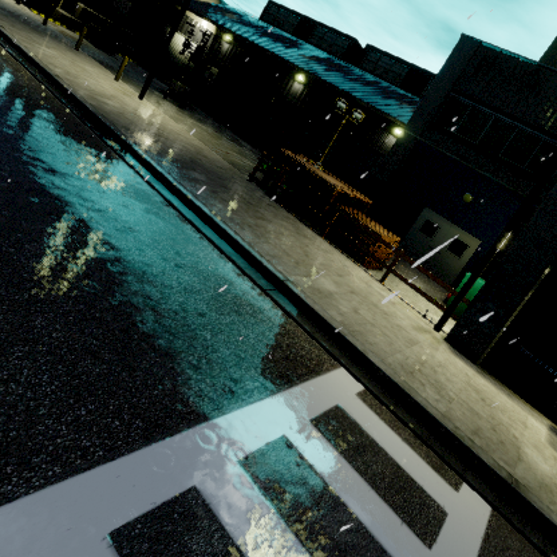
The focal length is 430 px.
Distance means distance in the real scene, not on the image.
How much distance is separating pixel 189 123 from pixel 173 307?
55.4 feet

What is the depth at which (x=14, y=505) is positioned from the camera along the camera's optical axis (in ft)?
10.8

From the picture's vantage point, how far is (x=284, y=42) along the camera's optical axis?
96.5ft

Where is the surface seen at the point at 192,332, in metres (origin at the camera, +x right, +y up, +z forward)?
(-1.13, -0.69, 6.05)

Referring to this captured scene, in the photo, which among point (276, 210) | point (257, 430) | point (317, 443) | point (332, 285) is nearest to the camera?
point (257, 430)

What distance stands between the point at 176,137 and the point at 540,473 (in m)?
14.3

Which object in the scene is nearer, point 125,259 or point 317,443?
point 317,443

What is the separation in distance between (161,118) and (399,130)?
16.5 m

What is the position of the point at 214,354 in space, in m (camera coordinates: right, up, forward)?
(-0.81, -0.95, 5.90)

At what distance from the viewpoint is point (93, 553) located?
10.7ft

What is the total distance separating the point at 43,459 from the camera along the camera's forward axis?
11.9 feet

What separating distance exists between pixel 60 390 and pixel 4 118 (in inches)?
299

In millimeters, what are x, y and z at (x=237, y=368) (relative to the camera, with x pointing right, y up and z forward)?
(-505, -1146, 5880)

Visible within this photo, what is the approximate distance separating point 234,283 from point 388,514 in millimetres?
4489

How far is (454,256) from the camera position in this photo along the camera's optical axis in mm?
18568

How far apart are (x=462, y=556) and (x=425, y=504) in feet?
2.04

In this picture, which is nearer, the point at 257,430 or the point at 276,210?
the point at 257,430

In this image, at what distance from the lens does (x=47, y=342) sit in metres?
4.64

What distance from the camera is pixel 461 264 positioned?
18417mm

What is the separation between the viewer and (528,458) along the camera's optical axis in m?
7.45

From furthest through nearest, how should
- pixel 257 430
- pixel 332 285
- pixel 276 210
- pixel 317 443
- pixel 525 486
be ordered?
pixel 276 210 > pixel 332 285 > pixel 525 486 > pixel 317 443 > pixel 257 430

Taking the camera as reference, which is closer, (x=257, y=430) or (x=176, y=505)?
(x=176, y=505)

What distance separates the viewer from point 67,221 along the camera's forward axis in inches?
271
